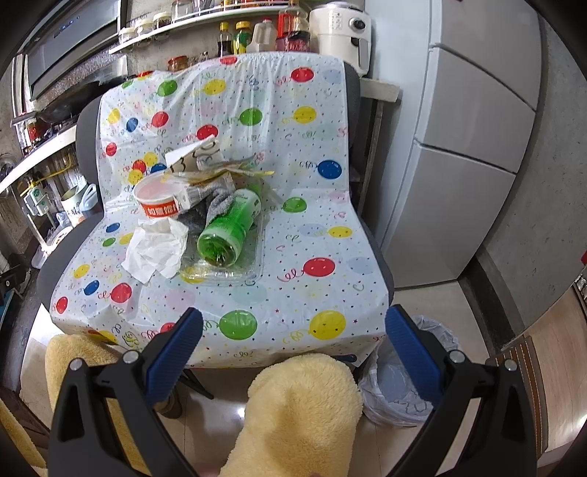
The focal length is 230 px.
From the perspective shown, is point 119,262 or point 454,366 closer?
point 454,366

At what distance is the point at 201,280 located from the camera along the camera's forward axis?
33.5 cm

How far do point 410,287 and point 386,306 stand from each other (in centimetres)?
69.3

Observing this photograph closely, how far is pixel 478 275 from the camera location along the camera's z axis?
80.3 cm

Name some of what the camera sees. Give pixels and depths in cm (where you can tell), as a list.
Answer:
- white bag (399, 382): 44.5 cm
- crumpled white tissue (156, 250): 33.8 cm
- fridge (473, 139): 41.2 cm
- green plastic bottle (229, 230): 32.3 cm
- clear plastic tray (219, 271)

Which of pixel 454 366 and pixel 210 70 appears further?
pixel 210 70

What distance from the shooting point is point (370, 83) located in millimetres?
452

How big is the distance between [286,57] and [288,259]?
45.5cm

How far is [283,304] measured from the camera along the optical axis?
311mm

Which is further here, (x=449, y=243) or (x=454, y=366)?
(x=449, y=243)

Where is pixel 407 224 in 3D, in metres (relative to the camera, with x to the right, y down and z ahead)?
(0.346, -0.069, 0.620)

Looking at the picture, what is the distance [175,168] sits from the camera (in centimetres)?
35.7

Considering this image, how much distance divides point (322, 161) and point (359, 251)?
0.228 m

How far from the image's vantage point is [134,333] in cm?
28.8

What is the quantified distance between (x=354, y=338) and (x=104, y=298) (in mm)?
419

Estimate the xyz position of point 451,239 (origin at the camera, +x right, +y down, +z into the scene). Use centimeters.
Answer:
(58.0, -2.9, 68.3)

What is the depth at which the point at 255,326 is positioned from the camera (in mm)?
290

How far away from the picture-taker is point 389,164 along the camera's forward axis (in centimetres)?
63.8
